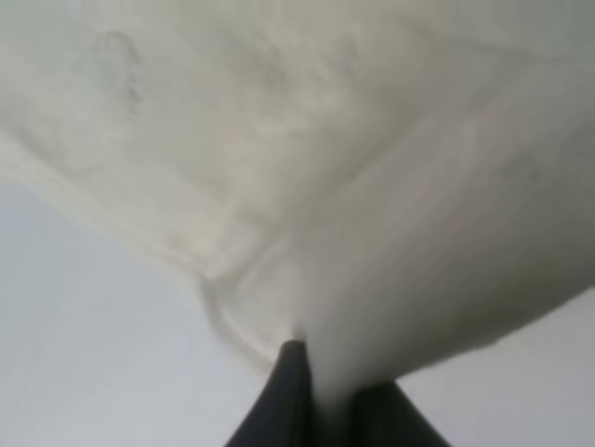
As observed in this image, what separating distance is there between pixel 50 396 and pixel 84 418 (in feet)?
0.05

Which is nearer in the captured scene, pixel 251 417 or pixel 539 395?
pixel 251 417

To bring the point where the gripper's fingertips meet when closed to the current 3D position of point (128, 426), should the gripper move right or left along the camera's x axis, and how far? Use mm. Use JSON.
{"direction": "left", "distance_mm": 68}

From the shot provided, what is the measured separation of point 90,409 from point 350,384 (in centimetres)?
14.5

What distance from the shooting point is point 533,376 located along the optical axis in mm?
185

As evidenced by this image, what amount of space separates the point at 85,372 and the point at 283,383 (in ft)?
0.45

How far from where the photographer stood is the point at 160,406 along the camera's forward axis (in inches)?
8.19

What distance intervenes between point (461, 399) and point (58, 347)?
0.15m

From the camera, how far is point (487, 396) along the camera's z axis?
18.8 centimetres

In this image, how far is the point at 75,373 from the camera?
21.1cm

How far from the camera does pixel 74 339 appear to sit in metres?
0.21

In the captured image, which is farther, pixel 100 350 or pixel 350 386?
pixel 100 350

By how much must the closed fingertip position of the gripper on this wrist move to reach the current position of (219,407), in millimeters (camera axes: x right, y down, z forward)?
(-33, 35, 80)

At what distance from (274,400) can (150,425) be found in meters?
0.13

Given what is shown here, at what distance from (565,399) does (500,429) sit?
0.076 ft

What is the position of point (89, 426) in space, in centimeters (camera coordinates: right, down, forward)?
(-8.0, 7.5, 21.3)

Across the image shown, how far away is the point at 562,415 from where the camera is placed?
185mm

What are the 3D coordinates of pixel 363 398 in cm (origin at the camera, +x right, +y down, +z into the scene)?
(1.0, 2.9, 9.7)

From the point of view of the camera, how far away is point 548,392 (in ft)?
0.61

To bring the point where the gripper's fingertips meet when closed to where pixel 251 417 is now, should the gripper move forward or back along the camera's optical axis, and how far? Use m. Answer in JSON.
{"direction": "back", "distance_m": 0.034}

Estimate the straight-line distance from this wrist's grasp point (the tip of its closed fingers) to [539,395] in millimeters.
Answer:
100

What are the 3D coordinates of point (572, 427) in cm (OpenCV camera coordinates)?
(8.8, 6.5, 18.5)

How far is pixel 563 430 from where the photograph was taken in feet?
0.61

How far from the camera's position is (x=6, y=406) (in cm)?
21.6
